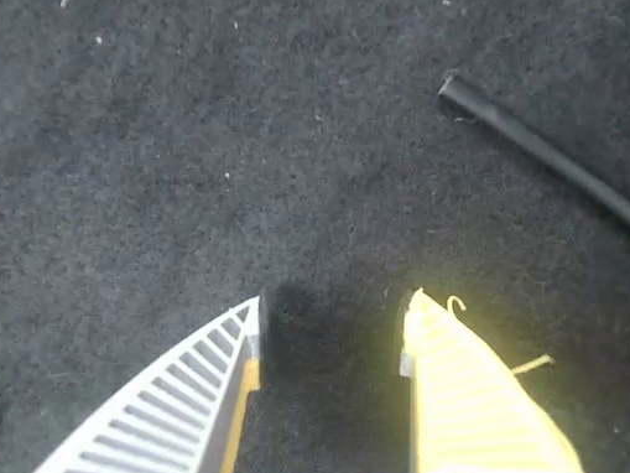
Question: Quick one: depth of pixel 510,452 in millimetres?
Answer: Around 76 mm.

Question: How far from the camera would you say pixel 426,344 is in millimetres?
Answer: Around 101 mm.

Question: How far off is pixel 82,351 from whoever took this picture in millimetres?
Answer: Around 130 mm.

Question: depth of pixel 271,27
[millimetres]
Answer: Around 118 mm.

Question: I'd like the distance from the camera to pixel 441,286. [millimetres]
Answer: Around 123 mm.

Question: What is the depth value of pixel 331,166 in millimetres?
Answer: Around 121 mm.

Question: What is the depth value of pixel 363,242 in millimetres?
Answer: Around 123 mm.

